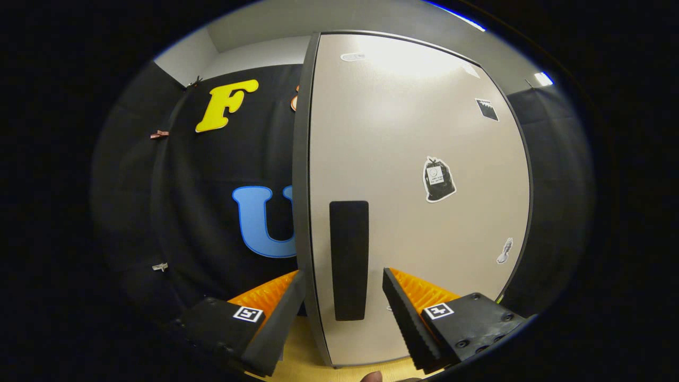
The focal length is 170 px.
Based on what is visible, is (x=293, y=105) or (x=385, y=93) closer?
(x=385, y=93)

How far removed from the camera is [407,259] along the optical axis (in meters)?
0.180

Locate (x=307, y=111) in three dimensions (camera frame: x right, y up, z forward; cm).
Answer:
(-4.2, 11.3, 17.3)

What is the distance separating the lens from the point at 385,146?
177mm

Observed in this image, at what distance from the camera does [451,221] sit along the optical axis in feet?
0.602

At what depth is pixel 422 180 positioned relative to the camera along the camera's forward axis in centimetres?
18.0

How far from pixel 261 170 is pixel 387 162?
1.694 ft

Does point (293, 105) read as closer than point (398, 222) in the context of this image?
No

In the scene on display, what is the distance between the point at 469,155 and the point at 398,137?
11.0 cm

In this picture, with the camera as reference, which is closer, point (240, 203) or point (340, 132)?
point (340, 132)

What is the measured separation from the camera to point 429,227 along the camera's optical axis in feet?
0.595

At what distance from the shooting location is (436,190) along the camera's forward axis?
181mm

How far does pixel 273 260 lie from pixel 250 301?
0.560m

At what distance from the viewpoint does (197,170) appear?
50.3cm

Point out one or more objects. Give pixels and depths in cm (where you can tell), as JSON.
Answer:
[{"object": "tall black handle", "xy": [348, 260]}, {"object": "shoe cabinet", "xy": [414, 132], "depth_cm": 17.9}]

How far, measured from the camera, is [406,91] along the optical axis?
17.8 cm

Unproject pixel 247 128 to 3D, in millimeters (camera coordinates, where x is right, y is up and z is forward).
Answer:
(-370, 305, 545)

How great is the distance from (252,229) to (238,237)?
3.16 inches
